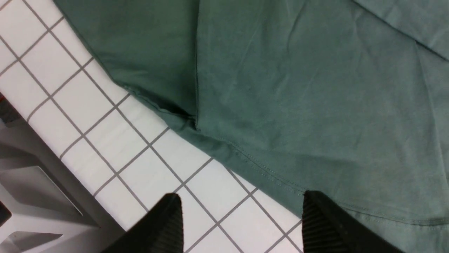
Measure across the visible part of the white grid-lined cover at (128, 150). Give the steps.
Physical span ≈ 9.6 cm
Opposite edges: (91, 193), (158, 117)
Apparent span = √((158 - 91)² + (193 - 117)²) = 101 px
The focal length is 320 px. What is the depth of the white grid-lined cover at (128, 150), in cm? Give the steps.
Depth = focal length × physical span / apparent span = 320 × 9.6 / 101 = 30.4 cm
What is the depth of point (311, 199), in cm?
10.5
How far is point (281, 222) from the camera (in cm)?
29.1
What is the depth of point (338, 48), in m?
0.284
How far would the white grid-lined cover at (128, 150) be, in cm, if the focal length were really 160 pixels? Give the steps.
Depth = focal length × physical span / apparent span = 160 × 9.6 / 101 = 15.2 cm
